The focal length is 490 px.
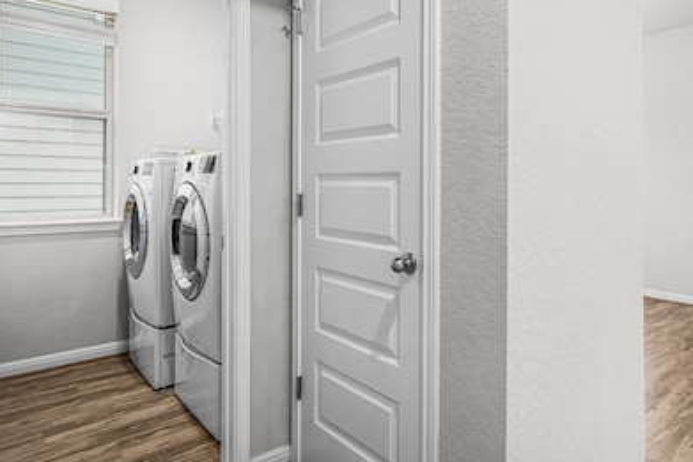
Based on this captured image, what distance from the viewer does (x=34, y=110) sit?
338 centimetres

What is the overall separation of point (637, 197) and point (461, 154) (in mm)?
765

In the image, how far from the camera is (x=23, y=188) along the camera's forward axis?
341cm

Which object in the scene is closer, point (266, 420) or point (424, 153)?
point (424, 153)

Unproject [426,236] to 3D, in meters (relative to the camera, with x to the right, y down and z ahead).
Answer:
(0.24, 0.01, 1.40)

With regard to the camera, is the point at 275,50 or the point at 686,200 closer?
the point at 275,50

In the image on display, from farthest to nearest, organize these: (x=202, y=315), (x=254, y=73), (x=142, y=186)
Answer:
(x=142, y=186)
(x=202, y=315)
(x=254, y=73)

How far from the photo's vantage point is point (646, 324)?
12.4ft

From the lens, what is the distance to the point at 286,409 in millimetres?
2131

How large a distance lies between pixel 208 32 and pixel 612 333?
355cm

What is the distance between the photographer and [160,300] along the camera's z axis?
2.89 m

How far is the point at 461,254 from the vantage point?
4.29 ft

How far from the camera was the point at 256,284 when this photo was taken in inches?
78.7

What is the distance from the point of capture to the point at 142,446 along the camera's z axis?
2392mm

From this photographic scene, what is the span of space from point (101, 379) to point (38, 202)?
1224 mm

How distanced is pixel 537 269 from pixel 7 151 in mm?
3403

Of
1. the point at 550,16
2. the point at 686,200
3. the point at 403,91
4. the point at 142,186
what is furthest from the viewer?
the point at 686,200

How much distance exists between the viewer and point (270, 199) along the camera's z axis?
6.53ft

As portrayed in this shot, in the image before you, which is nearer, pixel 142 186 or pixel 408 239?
pixel 408 239

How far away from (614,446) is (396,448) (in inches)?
28.3

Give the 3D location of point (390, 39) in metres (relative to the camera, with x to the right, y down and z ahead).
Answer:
(0.14, -0.60, 1.48)

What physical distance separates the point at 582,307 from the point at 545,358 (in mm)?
228

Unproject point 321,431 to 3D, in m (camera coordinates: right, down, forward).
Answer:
(-0.08, 0.75, 1.95)
